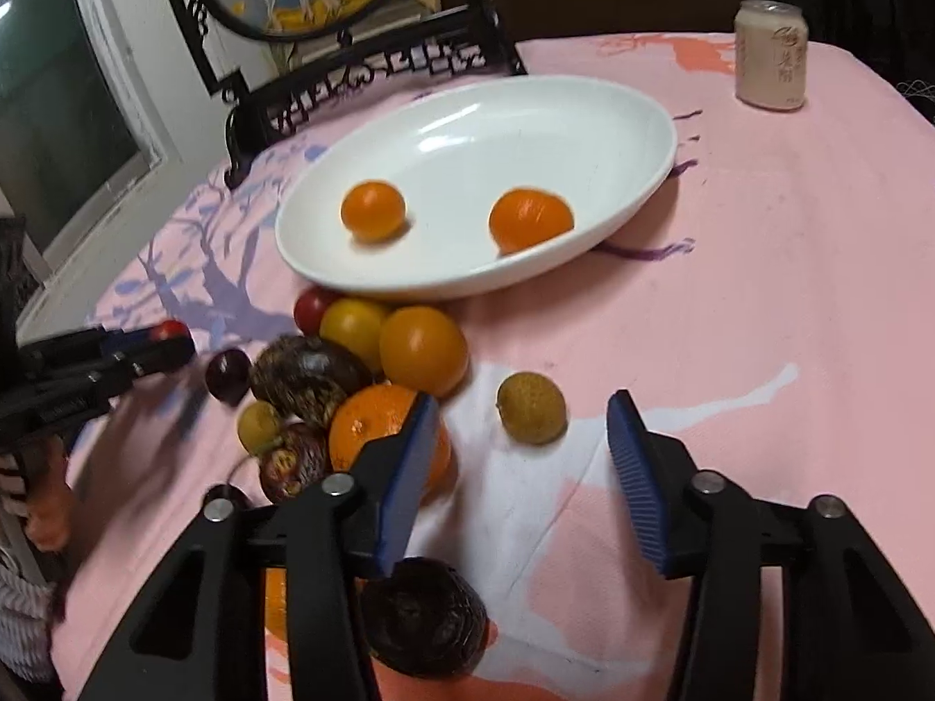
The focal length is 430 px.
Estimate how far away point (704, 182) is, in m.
0.232
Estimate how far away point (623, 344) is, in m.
0.171
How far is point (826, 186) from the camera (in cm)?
20.7
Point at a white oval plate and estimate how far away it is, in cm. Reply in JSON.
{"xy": [594, 142], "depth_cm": 27.6}
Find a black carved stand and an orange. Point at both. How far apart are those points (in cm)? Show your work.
Black carved stand: at (459, 39), depth ≈ 43.4 cm
Orange: at (525, 217), depth ≈ 18.4 cm
Difference in the image plane ≈ 27.7 cm
Depth difference = 43.4 − 18.4 = 25.0 cm
Total distance = √(difference in the image plane² + depth difference²) = √(27.7² + 25.0²) = 37.3 cm
